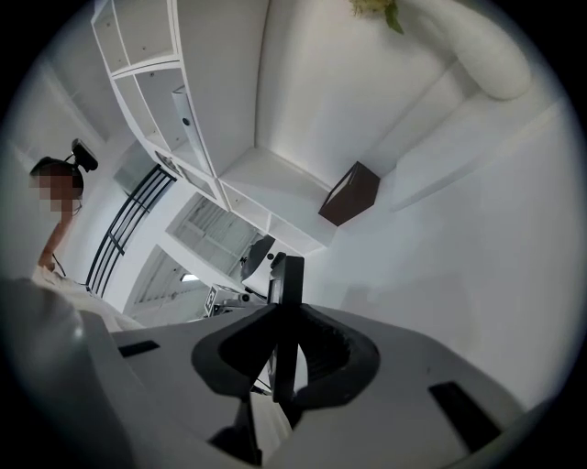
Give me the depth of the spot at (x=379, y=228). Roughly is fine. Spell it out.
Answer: Two hundred seventy-three millimetres
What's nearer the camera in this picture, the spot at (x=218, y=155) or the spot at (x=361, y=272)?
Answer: The spot at (x=361, y=272)
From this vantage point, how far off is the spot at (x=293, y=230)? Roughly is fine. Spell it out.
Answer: Seven hundred eighty millimetres
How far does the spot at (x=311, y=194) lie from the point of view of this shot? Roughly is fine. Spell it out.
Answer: Five hundred fifty-three millimetres
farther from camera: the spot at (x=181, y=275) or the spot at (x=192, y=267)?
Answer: The spot at (x=181, y=275)
